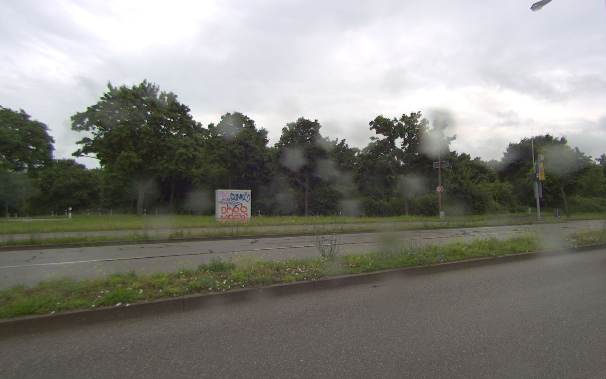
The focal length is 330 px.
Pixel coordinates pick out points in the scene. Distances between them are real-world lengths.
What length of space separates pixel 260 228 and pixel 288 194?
27687mm

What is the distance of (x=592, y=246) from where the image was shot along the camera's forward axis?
813cm

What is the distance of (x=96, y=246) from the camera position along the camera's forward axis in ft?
34.5

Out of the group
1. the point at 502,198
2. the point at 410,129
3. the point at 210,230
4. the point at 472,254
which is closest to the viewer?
the point at 472,254

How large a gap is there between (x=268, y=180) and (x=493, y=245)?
3781 cm

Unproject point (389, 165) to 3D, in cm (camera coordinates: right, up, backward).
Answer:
(1053, 282, -4076)

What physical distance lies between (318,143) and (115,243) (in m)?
29.2

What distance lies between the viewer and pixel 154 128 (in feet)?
123

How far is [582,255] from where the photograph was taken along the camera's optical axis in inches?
339

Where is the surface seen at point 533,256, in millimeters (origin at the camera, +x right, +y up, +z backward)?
(5955, -1668, -8612)

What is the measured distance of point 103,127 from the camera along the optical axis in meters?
32.3

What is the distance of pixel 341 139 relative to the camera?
180 feet

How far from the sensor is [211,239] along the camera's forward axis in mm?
12909

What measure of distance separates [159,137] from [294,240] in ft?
107

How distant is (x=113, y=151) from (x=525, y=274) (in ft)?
138

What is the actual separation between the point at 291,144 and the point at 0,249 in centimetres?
3062

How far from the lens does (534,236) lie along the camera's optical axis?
1054cm

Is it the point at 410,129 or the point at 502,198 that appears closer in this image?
the point at 410,129

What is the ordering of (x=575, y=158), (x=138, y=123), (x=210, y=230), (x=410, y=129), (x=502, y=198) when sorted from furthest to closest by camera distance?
(x=502, y=198) → (x=575, y=158) → (x=410, y=129) → (x=138, y=123) → (x=210, y=230)

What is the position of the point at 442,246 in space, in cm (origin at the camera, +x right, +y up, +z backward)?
(329, -129, -785)

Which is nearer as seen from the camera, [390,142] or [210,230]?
[210,230]

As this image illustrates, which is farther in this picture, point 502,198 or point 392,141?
point 502,198

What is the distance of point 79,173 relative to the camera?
79.6 meters
